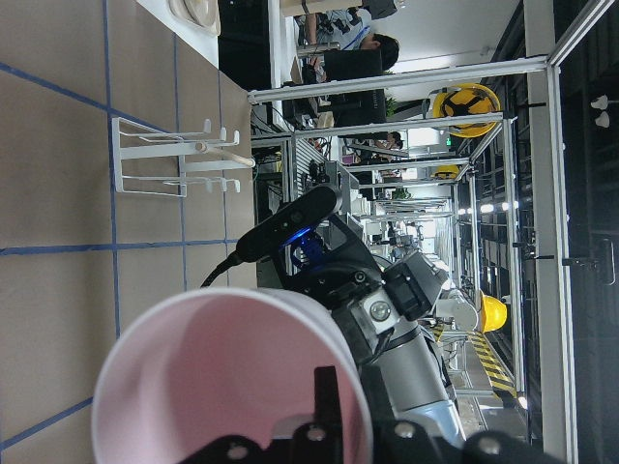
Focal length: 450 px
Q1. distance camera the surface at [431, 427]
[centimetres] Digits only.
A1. 38.0

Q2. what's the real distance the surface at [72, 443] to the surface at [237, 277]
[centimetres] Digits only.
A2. 54.6

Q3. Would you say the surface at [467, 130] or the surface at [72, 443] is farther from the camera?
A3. surface at [467, 130]

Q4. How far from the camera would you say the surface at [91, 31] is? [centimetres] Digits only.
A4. 74.0

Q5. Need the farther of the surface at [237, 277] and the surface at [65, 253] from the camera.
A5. surface at [237, 277]

